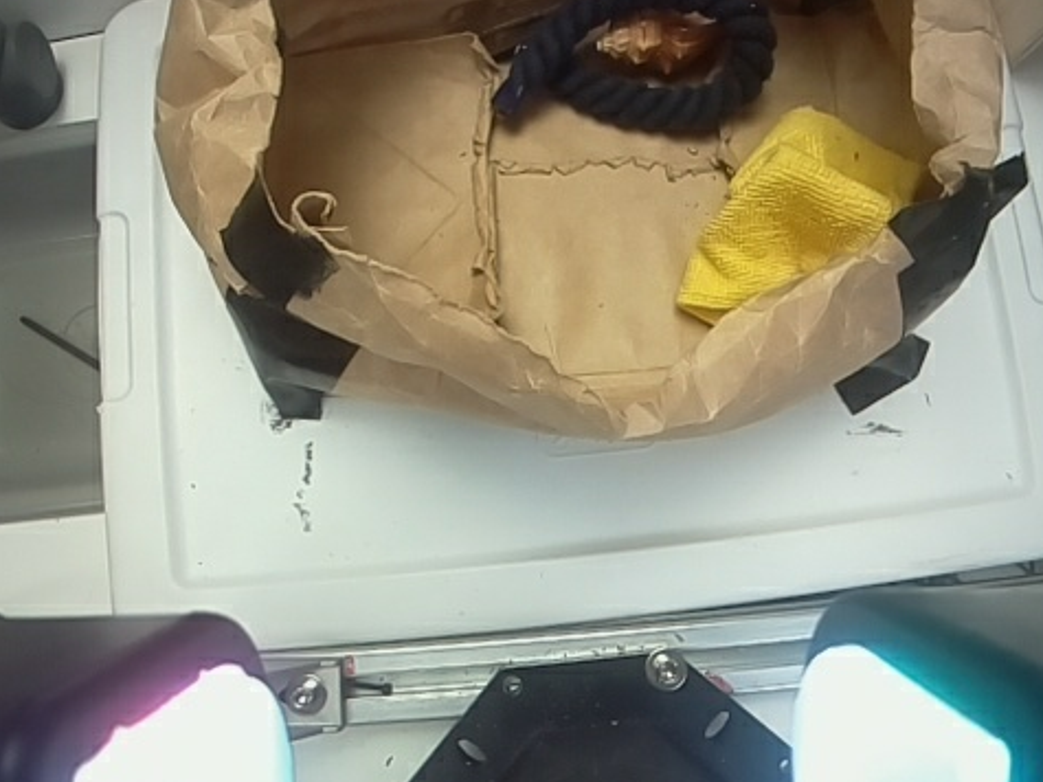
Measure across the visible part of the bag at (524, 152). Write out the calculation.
Real size ≈ 23.5 cm
Opposite edges: (161, 152), (995, 152)
Size in the image = 995 - 161 = 834 px
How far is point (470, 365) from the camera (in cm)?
18.7
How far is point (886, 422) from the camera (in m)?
0.29
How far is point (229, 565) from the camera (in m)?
0.29
